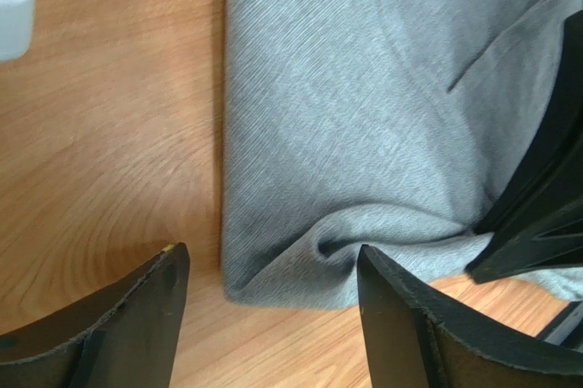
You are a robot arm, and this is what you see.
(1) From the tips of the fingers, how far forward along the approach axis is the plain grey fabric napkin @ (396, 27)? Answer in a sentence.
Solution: The forward offset of the plain grey fabric napkin from the gripper's fingertips along the gripper's pointing direction is 3.8 inches.
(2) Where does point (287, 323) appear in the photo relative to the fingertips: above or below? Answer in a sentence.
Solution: In the photo, point (287, 323) is below the fingertips.
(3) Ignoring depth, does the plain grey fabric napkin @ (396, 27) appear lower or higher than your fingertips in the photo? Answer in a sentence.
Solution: In the photo, the plain grey fabric napkin @ (396, 27) appears higher than the fingertips.
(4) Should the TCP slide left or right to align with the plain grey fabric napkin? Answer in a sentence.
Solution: The side of the gripper that the plain grey fabric napkin is on is the right.
